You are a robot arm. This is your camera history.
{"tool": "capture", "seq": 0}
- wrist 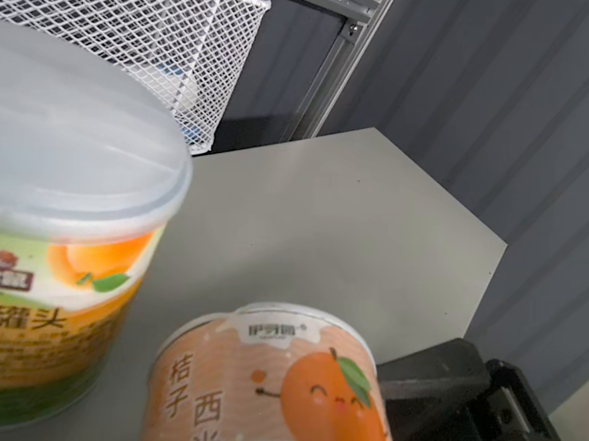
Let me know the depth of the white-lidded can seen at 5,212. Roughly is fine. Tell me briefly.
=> Close to 9 cm.
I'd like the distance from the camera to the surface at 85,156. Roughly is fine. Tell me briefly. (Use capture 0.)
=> 11 cm, roughly.
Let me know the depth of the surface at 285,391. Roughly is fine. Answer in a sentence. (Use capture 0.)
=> The surface at 285,391 sits about 10 cm away.
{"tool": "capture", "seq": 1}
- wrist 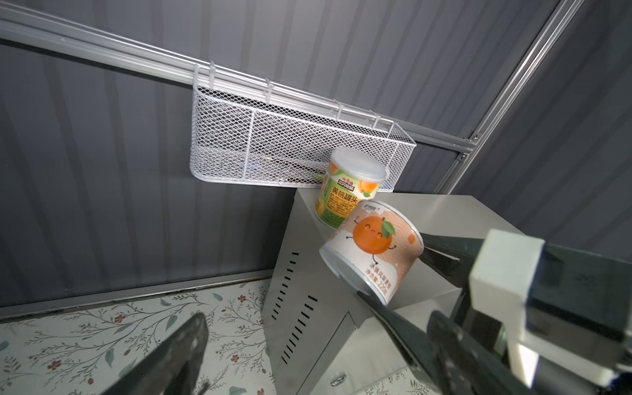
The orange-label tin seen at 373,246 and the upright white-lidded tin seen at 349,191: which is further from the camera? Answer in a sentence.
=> The upright white-lidded tin lies farther out.
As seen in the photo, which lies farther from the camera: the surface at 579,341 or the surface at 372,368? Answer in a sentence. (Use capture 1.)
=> The surface at 372,368 is the more distant one.
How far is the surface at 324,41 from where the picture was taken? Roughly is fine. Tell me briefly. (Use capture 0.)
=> Estimated at 65 cm.
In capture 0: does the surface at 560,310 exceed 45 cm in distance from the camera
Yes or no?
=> Yes.
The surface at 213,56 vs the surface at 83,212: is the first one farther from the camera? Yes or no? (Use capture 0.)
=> Yes.
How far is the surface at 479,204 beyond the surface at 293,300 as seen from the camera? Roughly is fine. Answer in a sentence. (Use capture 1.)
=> The gap is 22 cm.
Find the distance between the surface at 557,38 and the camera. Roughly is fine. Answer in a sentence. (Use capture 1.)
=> It's about 55 cm away.
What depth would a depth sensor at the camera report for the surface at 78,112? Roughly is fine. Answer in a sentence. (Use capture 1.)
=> Its depth is about 31 cm.
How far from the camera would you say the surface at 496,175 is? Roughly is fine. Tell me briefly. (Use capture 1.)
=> About 66 cm.
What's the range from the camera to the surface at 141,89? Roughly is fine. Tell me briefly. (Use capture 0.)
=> Approximately 14 cm.
